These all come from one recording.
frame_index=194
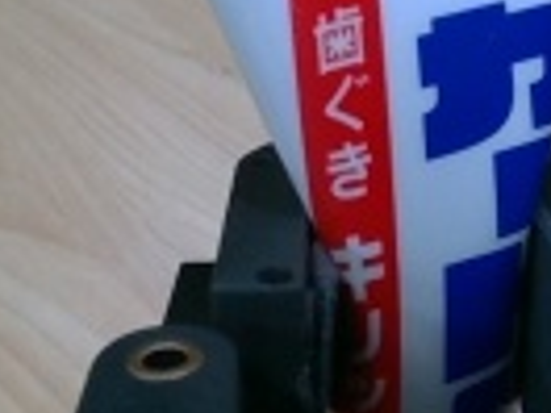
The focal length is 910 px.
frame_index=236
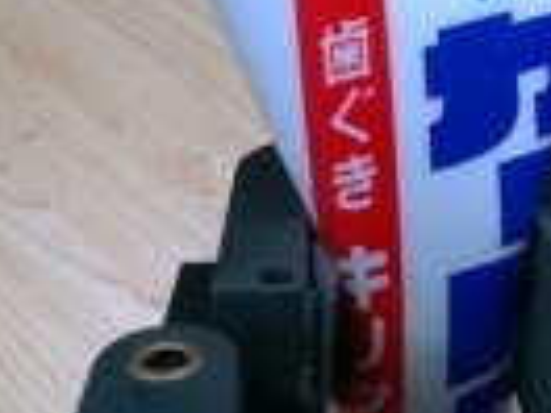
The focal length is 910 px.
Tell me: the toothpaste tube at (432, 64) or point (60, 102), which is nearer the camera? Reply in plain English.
The toothpaste tube at (432, 64) sits closer.

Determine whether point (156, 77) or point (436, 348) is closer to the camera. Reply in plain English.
Point (436, 348) is closer to the camera.

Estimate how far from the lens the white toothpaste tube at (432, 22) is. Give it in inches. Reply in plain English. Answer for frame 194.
It's 2.9 in away.

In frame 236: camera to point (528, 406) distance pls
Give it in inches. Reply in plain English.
It's about 3.6 in away.

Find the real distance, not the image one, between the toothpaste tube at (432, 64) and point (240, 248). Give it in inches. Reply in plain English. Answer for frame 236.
I'd say 0.9 in.

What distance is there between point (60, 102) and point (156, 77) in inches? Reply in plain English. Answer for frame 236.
About 2.1 in.

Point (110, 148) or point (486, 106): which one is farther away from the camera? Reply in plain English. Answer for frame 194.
Farther: point (110, 148)

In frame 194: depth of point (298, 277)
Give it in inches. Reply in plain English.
About 3.0 in from the camera.

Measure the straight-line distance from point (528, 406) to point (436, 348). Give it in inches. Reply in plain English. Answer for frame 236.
Roughly 0.5 in.

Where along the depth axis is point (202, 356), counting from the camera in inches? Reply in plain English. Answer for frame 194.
Depth: 2.7 in.

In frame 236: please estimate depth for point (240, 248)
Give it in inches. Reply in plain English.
Roughly 3.2 in.

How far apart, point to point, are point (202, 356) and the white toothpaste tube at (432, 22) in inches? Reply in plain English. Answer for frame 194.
That's roughly 1.3 in.

